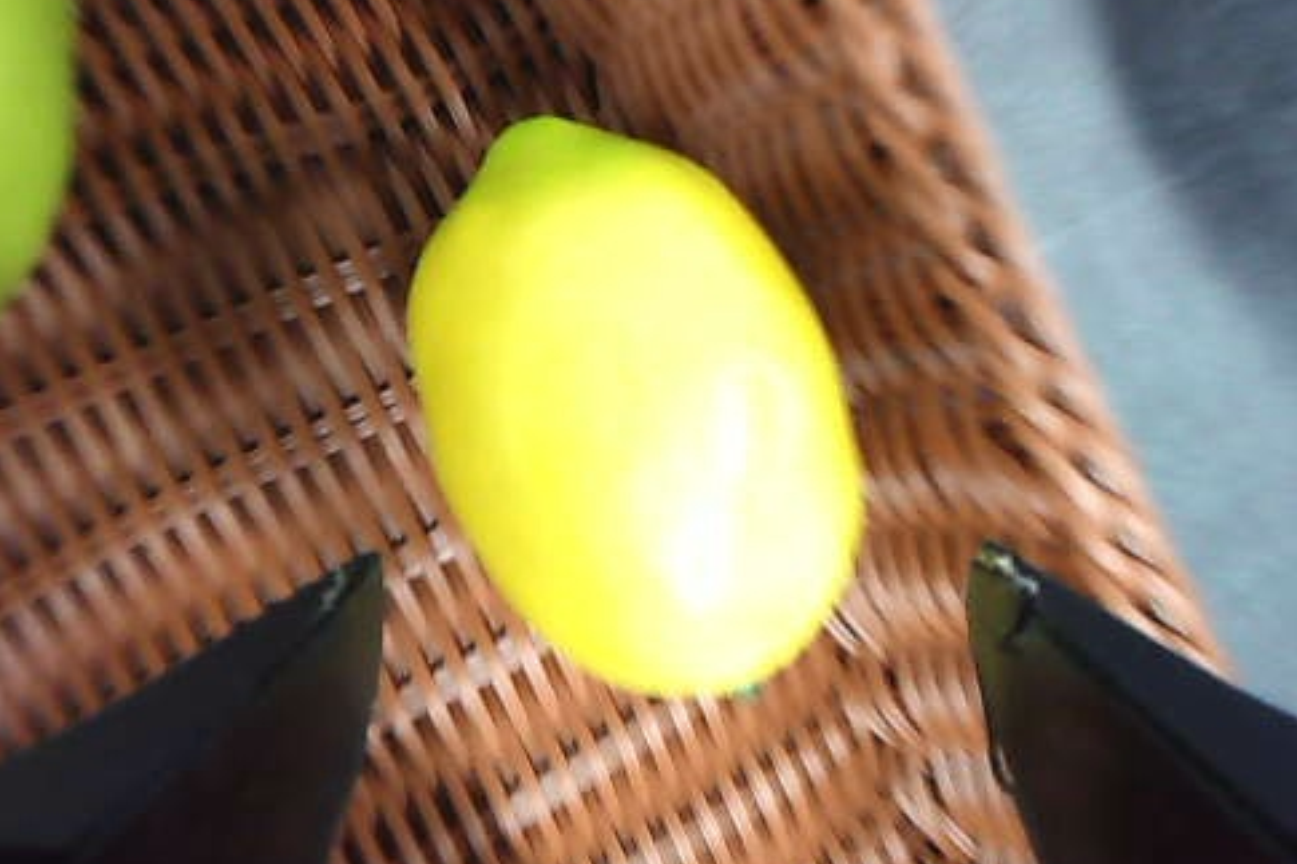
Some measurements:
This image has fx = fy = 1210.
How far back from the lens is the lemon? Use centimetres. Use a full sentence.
From the lens, the lemon is about 14.8 cm away.

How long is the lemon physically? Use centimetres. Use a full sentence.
Taking its longest dimension, the lemon measures about 7.8 cm.

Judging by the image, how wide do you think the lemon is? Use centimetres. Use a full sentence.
The real-world width of the lemon is close to 5.5 cm.

